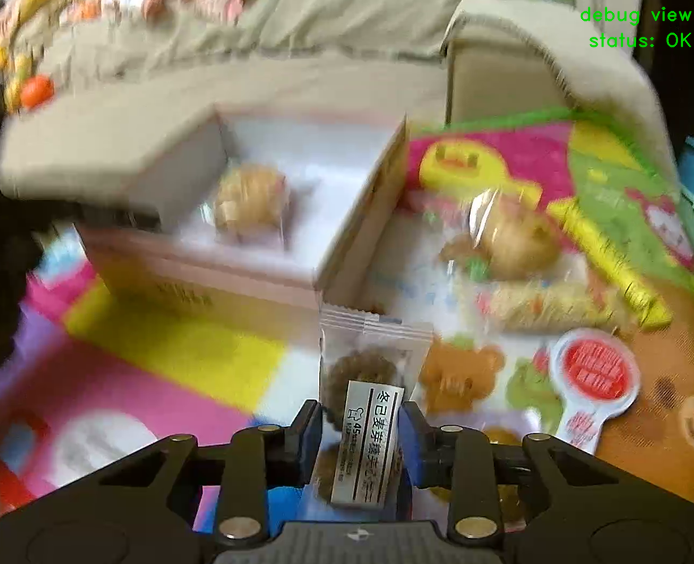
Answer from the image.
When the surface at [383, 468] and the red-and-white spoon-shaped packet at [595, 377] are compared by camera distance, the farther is the red-and-white spoon-shaped packet at [595, 377].
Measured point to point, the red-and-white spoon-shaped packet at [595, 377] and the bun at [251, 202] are 25.9 cm apart.
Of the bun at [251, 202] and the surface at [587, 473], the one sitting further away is the bun at [251, 202].
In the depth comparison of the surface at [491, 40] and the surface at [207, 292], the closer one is the surface at [207, 292].
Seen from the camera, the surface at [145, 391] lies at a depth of 22.0 cm.
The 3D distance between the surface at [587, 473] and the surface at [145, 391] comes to 23.5 cm.
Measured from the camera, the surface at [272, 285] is 20.3 cm away.
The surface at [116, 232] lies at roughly 23.0 cm from the camera.
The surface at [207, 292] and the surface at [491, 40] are 38.7 cm apart.
